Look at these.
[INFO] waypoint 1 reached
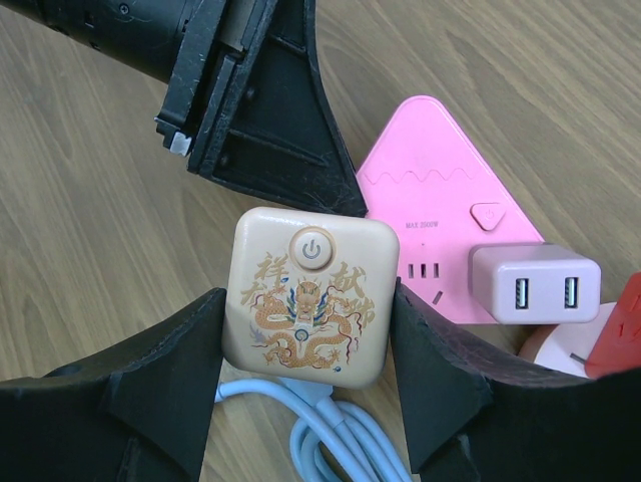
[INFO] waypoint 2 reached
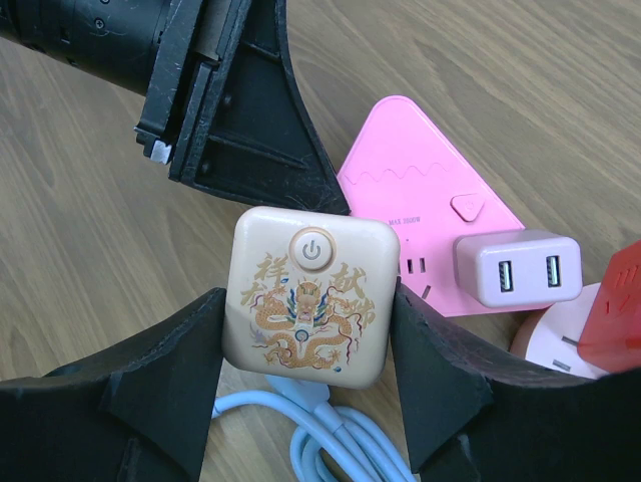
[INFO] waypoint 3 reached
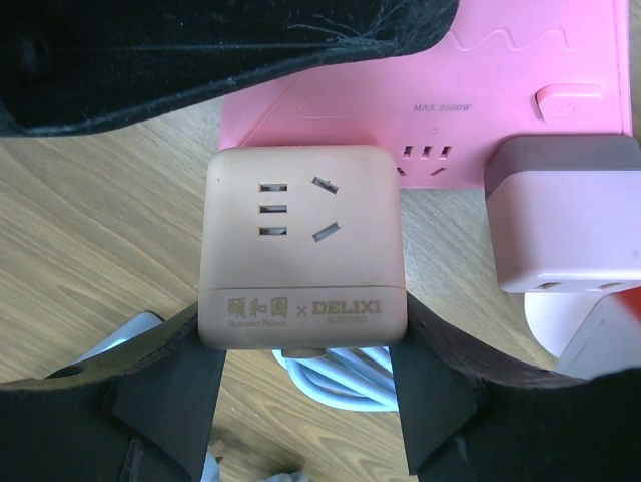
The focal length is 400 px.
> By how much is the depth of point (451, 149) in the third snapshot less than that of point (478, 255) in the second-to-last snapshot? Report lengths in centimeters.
4
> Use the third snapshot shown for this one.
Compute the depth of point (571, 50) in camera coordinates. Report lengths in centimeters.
10
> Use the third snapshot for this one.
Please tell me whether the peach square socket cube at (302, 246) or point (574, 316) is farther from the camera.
point (574, 316)
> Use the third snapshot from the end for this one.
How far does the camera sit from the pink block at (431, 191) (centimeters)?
20
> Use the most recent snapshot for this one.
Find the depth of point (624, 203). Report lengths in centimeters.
10
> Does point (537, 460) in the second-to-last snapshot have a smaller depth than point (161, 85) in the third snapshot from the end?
Yep
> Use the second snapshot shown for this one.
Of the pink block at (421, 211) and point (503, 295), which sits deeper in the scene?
pink block at (421, 211)
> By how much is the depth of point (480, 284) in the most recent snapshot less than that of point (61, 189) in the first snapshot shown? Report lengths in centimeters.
10
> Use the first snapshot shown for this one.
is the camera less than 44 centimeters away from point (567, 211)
Yep
